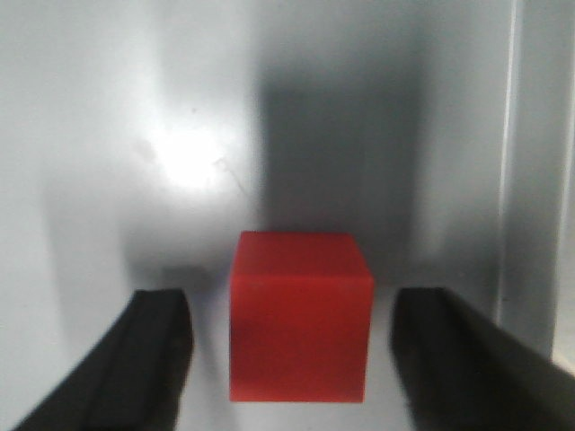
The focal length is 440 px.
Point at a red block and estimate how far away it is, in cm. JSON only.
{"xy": [302, 286], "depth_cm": 10.7}
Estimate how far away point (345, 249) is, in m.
0.124
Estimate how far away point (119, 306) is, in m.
0.144
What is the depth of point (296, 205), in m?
0.134
